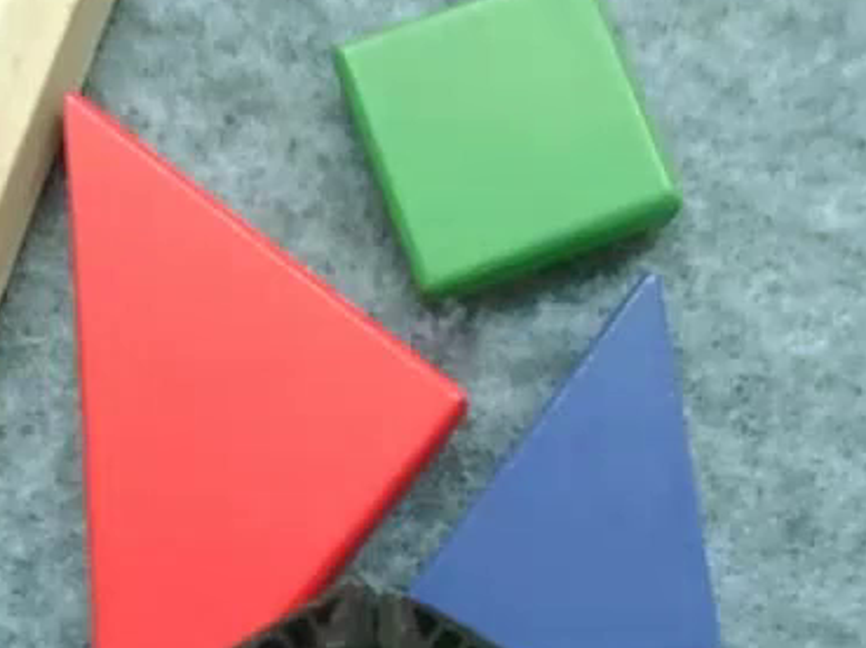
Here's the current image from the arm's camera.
> Tell me the distance between the red triangle seen at x=214, y=419 and the green square seen at x=503, y=127.
[A] 1 inch [B] 2 inches
[B] 2 inches
> distance from camera to the red triangle seen at x=214, y=419?
[A] 5 inches [B] 4 inches [C] 7 inches [D] 2 inches
[A] 5 inches
> So how far away from us is the green square in this picture? Round it.
5 inches.
